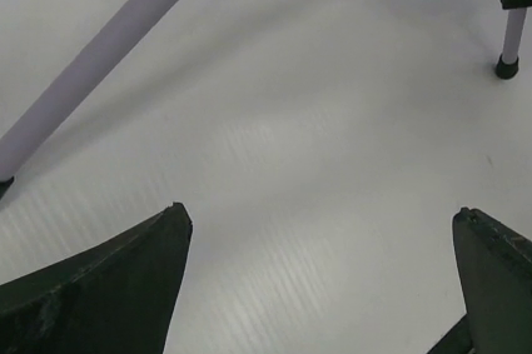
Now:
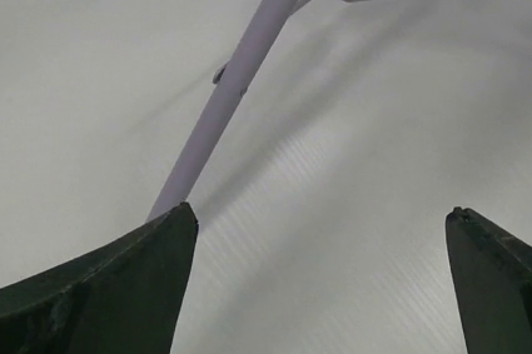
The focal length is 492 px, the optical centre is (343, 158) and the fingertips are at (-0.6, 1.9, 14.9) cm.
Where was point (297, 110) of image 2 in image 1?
[220, 36]
